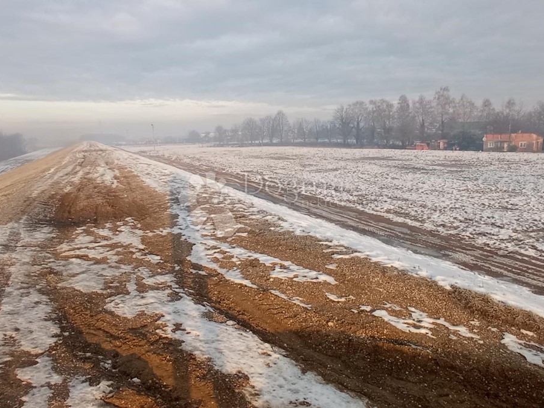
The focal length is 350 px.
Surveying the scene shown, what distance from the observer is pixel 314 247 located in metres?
9.84

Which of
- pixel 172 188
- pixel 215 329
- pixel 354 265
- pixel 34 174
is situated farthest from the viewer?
pixel 34 174

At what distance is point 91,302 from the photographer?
21.2 feet

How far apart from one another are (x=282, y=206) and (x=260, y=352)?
1129 cm

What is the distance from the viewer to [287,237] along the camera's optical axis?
1076cm

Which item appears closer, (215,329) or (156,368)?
(156,368)

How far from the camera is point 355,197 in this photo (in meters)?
18.6

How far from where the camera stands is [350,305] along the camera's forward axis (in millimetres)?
6591

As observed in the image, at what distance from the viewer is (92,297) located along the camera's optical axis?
21.9 ft

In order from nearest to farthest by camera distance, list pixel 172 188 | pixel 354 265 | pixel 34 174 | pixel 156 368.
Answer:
pixel 156 368 < pixel 354 265 < pixel 172 188 < pixel 34 174

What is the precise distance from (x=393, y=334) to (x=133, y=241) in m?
7.68

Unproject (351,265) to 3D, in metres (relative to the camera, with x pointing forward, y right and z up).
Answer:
(8.51, 1.92, -1.50)

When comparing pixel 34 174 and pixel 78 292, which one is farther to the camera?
pixel 34 174

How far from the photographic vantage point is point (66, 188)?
19285mm

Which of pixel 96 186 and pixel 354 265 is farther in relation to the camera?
pixel 96 186

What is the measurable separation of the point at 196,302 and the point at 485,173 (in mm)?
27918

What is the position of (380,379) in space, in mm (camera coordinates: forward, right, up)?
(4626, 1428, -2317)

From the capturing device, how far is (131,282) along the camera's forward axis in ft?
24.2

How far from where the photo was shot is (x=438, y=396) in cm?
436

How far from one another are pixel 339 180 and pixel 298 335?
20073 mm

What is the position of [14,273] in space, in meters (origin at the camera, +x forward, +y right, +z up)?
(7.62, -5.58, -1.51)

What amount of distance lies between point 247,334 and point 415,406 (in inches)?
99.7

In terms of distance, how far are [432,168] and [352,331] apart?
30453 mm
